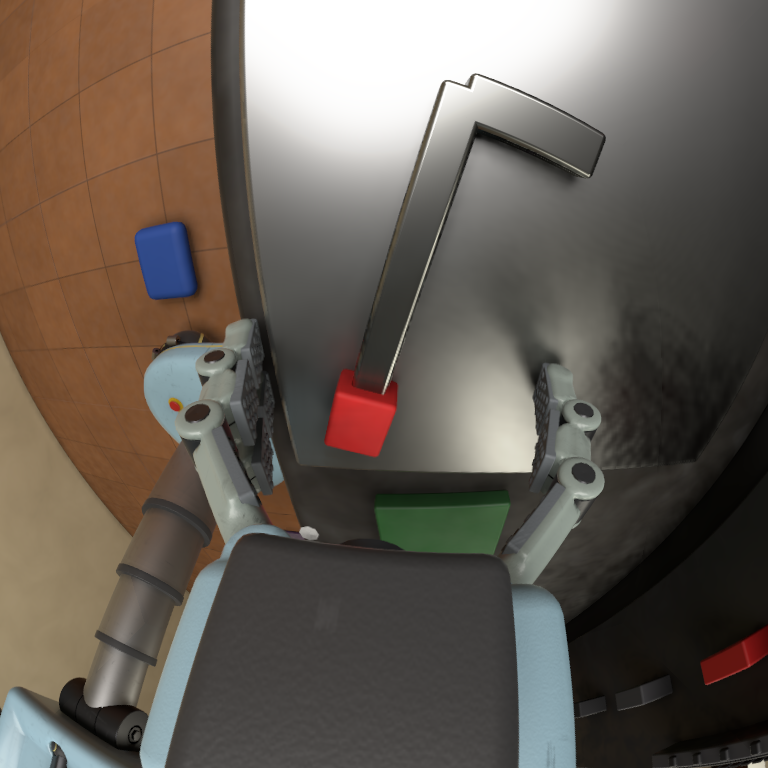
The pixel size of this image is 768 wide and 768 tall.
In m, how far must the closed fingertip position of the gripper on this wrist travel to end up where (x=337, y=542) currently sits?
0.167

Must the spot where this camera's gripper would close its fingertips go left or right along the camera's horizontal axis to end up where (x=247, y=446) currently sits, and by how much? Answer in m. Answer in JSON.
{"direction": "left", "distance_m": 0.055}

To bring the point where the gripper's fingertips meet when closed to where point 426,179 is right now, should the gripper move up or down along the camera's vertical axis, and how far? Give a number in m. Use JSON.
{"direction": "up", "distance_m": 0.052}

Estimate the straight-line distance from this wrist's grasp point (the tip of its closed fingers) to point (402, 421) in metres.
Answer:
0.026

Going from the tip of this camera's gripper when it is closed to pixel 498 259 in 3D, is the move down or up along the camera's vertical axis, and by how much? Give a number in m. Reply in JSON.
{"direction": "up", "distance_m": 0.037}

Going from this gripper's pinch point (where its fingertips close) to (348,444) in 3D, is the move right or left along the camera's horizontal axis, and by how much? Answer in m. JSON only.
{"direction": "left", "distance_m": 0.023}

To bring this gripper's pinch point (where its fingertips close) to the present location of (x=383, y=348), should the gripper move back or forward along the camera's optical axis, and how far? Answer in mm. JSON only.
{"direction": "back", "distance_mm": 23}

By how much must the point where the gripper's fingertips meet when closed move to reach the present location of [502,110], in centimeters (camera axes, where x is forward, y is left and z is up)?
(-7.2, -2.5, 7.0)

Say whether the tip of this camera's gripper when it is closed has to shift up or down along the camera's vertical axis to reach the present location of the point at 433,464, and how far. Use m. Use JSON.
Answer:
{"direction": "down", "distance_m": 0.046}

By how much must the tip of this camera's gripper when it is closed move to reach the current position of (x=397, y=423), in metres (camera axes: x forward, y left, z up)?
(0.014, 0.002, -0.024)

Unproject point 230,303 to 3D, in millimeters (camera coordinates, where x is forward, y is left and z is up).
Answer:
(920, 434, 228)

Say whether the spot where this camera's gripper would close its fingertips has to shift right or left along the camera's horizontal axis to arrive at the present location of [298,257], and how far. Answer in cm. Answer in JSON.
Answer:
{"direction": "left", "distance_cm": 3.8}

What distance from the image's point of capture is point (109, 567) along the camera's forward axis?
5.731ft

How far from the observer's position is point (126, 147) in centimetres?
63.4

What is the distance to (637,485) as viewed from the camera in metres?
0.193

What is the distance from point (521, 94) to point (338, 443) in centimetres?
14.1

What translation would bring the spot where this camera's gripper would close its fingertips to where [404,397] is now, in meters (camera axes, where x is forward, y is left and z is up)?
(0.005, -0.001, -0.011)

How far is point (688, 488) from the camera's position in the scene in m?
0.197
